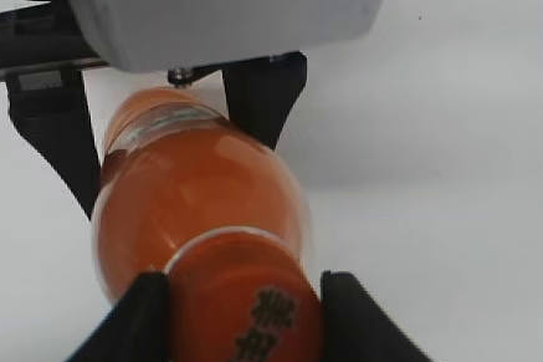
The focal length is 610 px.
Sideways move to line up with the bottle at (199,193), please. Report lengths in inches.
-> Left 0.4in.
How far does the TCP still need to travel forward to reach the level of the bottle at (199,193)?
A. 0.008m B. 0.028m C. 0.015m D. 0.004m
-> B
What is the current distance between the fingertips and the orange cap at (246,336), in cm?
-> 1.6cm.
